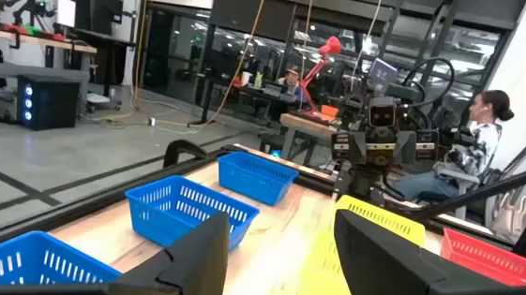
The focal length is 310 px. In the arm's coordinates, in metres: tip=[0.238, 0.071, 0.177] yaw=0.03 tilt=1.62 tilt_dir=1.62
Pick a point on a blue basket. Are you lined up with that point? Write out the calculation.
Blue basket: pixel (173, 202)
Going straight down, the gripper lands: below the image
Offset right in the image ≈ -0.098 m
Offset up in the image ≈ 0.345 m
Image right, in the arm's axes = (cos(yaw), sin(yaw)) = (cos(0.03), sin(0.03)) = (1.000, 0.030)
Image up, in the arm's axes = (-sin(yaw), cos(yaw)) = (-0.030, 1.000)
Move = offset right × image right + offset up × image up = -0.098 × (1.000, 0.030) + 0.345 × (-0.030, 1.000) = (-0.108, 0.342) m
New position = tip + move = (0.238, 0.071) + (-0.108, 0.342) = (0.130, 0.413) m
Length of the move = √((-0.108)² + 0.342²) = 0.359 m
Lined up (within 0.02 m)? 0.359 ≥ 0.02, so no
